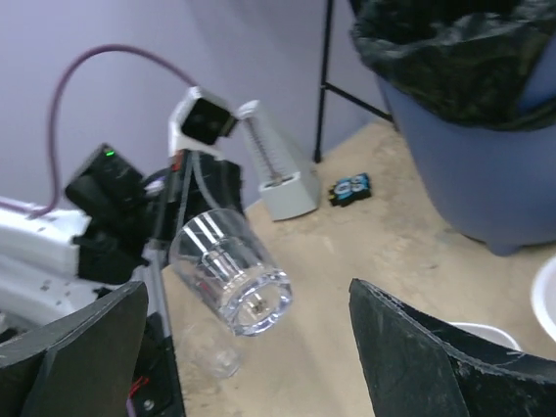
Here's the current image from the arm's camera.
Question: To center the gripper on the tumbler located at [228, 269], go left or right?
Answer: left

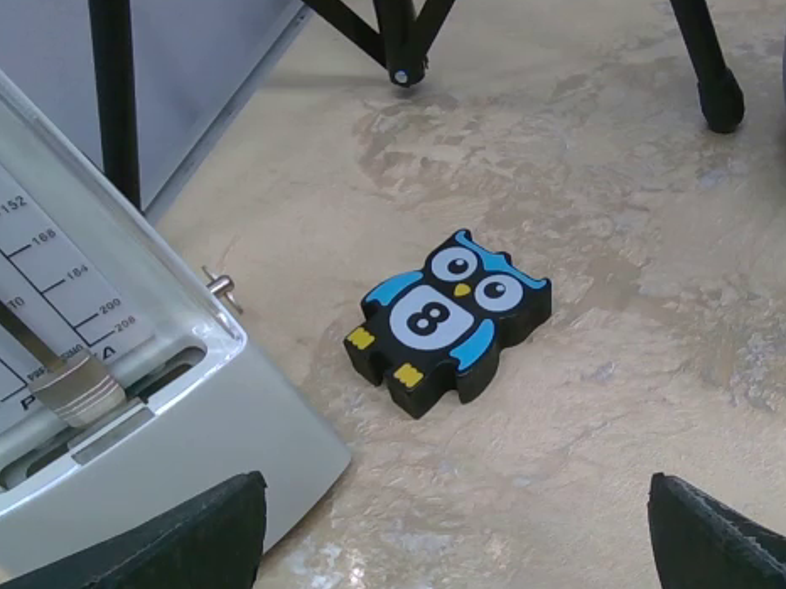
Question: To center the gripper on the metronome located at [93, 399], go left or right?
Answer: left

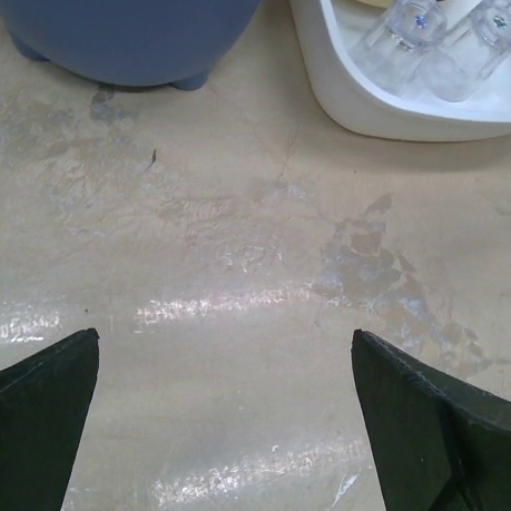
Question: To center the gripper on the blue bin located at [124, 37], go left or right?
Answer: left

